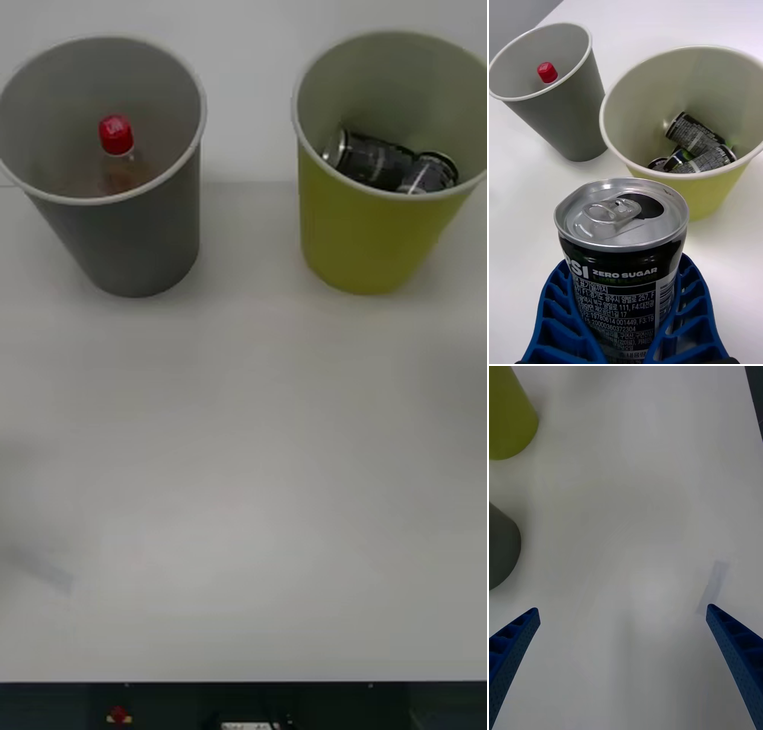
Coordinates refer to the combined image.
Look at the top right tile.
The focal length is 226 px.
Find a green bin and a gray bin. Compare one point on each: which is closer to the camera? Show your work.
Green bin: at (697, 196), depth ≈ 28.3 cm
Gray bin: at (551, 91), depth ≈ 34.2 cm
Depths: 28.3 < 34.2
Closer: green bin
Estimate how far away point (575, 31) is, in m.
0.41
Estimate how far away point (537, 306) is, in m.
0.41
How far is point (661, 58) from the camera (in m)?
0.32
